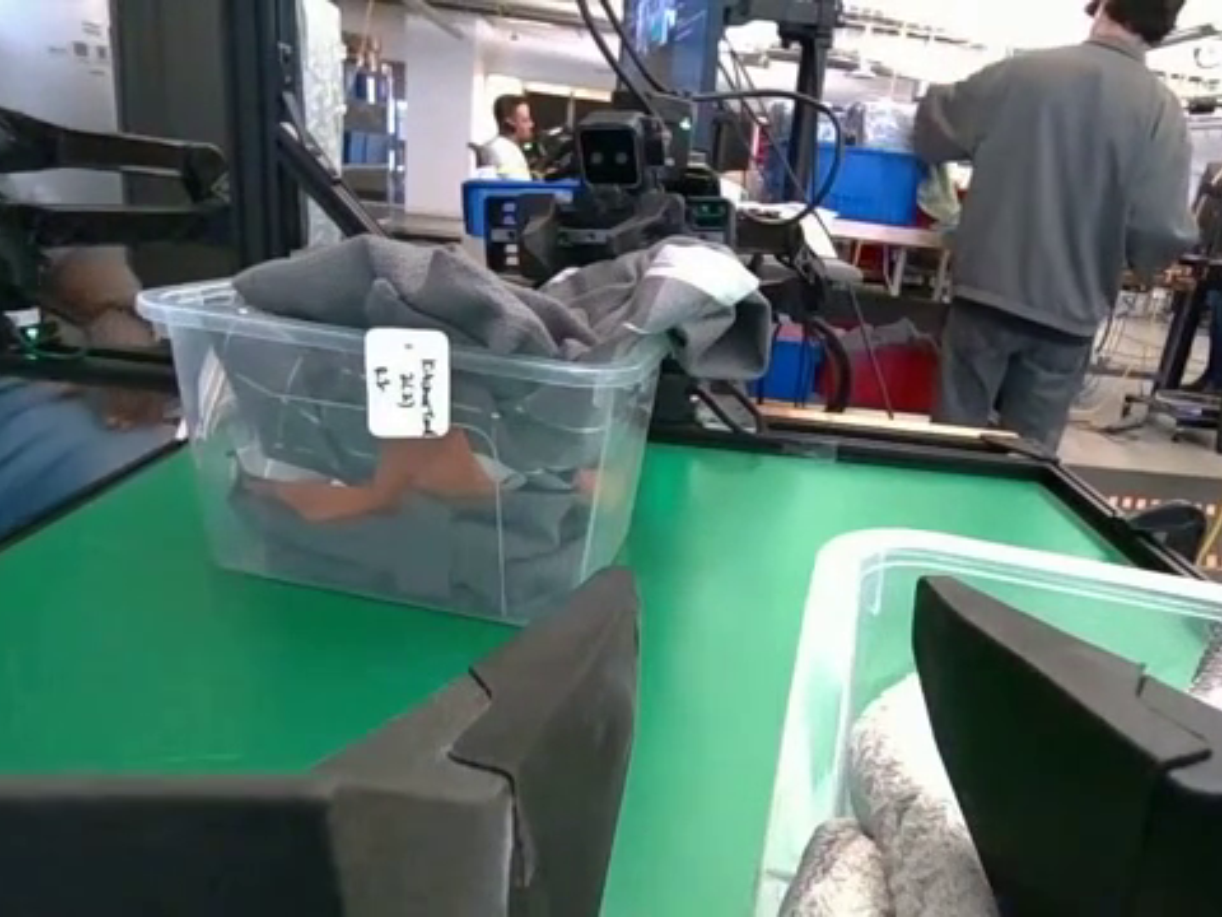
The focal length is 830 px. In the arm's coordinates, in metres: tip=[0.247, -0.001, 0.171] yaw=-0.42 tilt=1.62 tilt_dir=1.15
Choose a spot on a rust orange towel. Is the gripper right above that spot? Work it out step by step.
Rust orange towel: pixel (390, 480)
Spot straight below the gripper: below the picture
Offset right in the picture: about -0.149 m
Offset up in the picture: about 0.298 m
Picture right, in the arm's axes = (cos(yaw), sin(yaw)) = (cos(-0.42), sin(-0.42)) = (0.913, -0.408)
Picture up, in the arm's axes = (-sin(yaw), cos(yaw)) = (0.408, 0.913)
Move = offset right * picture right + offset up * picture up = -0.149 * (0.913, -0.408) + 0.298 * (0.408, 0.913) = (-0.014, 0.333) m
New position = tip + move = (0.247, -0.001) + (-0.014, 0.333) = (0.233, 0.332) m
Length of the move = sqrt((-0.014)^2 + 0.333^2) = 0.333 m
Lined up (within 0.02 m)? 0.333 >= 0.02, so no
